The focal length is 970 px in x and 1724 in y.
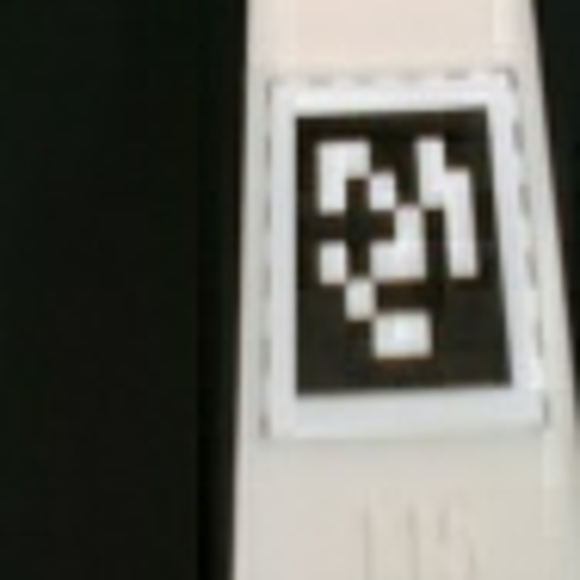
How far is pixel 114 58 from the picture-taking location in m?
0.180

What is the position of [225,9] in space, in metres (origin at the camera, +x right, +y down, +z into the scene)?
(-0.012, -0.030, 0.186)

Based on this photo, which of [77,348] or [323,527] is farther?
[77,348]

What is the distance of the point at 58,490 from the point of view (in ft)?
0.486

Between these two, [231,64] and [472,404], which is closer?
[472,404]

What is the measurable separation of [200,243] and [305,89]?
0.066m

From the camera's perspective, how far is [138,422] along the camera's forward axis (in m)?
0.153

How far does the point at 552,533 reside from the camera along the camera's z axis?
8.5cm

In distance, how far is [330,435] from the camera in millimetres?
89

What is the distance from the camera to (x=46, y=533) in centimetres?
14.5

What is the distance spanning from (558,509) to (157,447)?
0.260 ft

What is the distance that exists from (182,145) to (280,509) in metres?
0.091

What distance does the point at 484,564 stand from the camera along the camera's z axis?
0.085 meters

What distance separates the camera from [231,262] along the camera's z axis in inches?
6.48

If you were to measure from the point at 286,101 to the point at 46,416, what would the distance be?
6.7cm

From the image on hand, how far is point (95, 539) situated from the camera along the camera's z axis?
0.145 meters

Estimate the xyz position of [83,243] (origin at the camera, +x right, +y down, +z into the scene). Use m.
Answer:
(-0.034, -0.004, 0.165)

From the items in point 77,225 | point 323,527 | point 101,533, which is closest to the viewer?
point 323,527

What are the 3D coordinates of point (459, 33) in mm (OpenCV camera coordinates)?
(18, -15, 104)

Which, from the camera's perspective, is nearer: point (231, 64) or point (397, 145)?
point (397, 145)

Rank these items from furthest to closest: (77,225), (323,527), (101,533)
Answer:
(77,225) → (101,533) → (323,527)

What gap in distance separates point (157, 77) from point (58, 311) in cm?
3.3

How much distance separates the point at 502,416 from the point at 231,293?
0.080m
